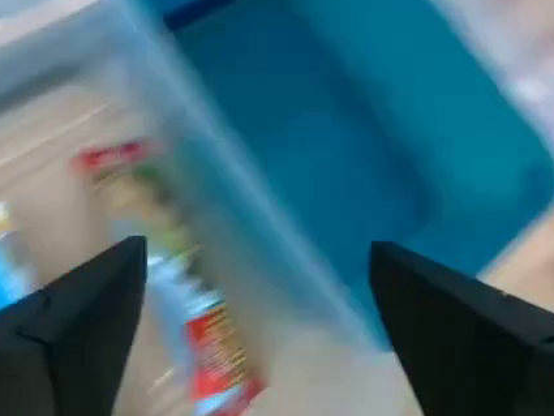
How far does the camera sit from the teal bin at (356, 145)?
Options: 0.70 metres | 0.49 metres | 0.35 metres | 0.25 metres
=> 0.25 metres
Relative to the hand, does the teal bin at (356, 145) fall on the left or right?
Options: right | left
=> right
